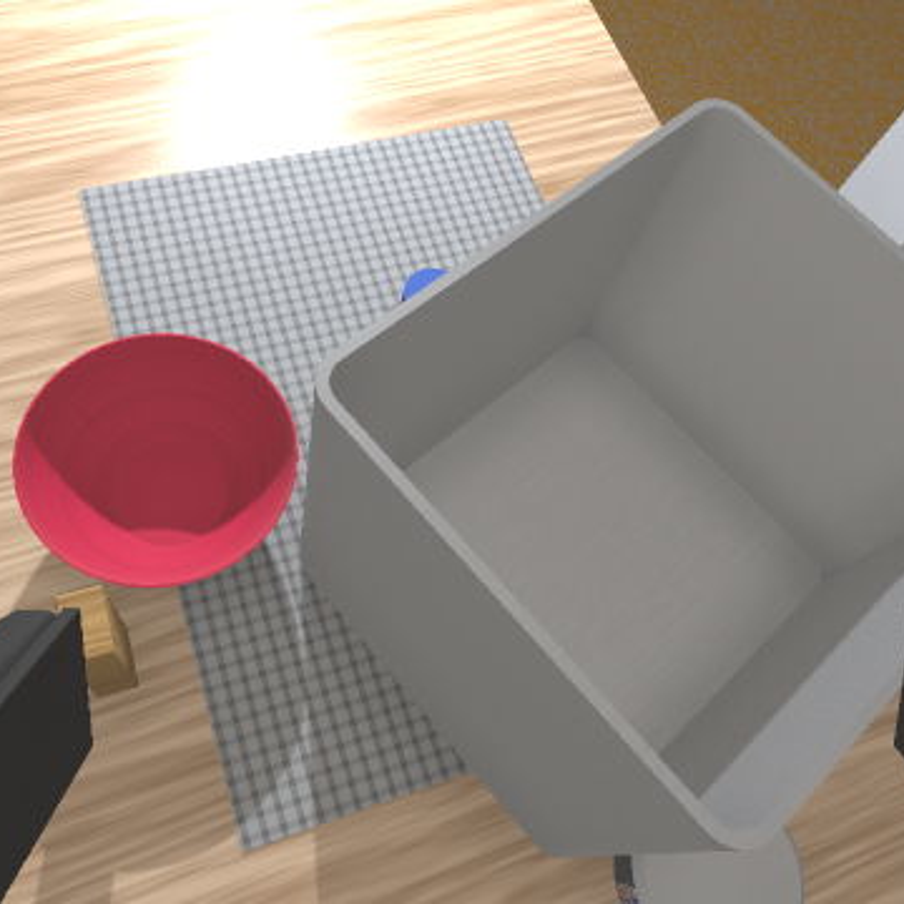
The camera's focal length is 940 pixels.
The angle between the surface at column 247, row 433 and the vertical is 39 degrees.
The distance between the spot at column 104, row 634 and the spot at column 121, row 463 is 136 mm.
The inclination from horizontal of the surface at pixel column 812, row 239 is 90 degrees.
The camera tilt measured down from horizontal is 64 degrees.
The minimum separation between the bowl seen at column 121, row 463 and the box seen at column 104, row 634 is 7 mm.
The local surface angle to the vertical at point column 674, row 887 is 90 degrees.
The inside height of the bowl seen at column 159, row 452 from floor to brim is 54 mm.
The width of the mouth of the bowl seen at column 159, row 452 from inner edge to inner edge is 133 mm.
